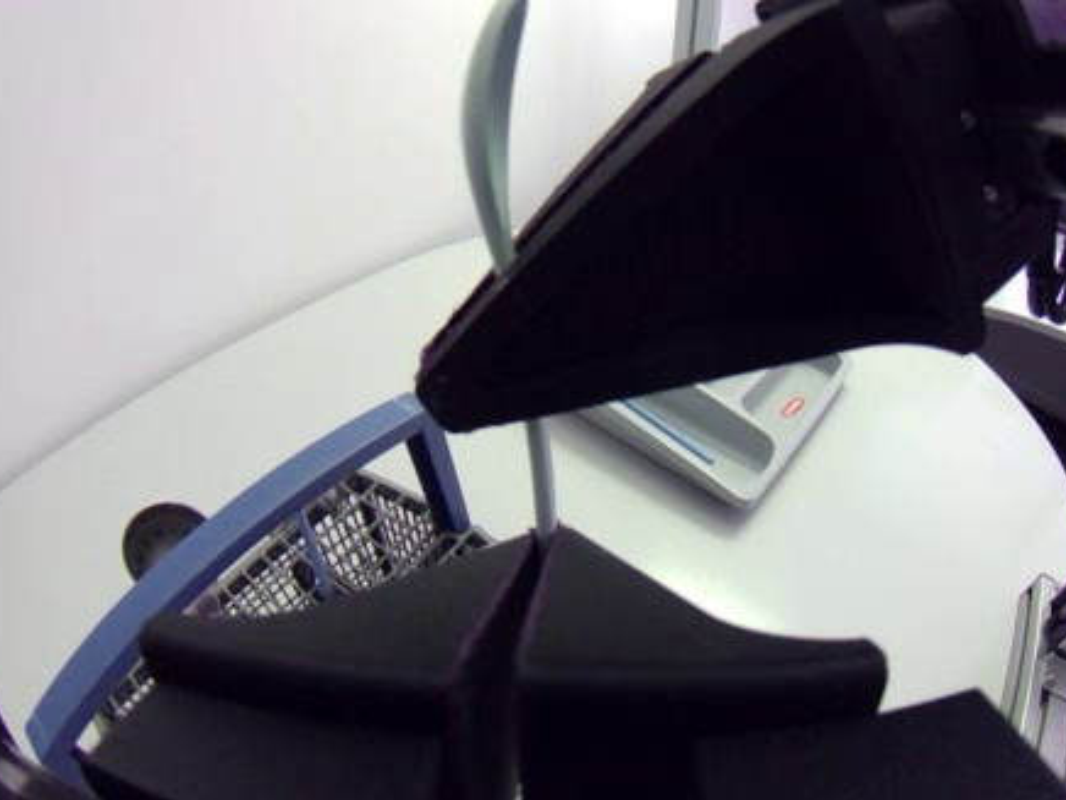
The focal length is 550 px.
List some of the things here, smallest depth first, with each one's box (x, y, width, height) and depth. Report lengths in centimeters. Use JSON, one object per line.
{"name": "black round object", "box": [122, 502, 83, 78], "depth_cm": 15.5}
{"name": "gray cutlery tray", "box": [579, 355, 272, 154], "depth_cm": 49.4}

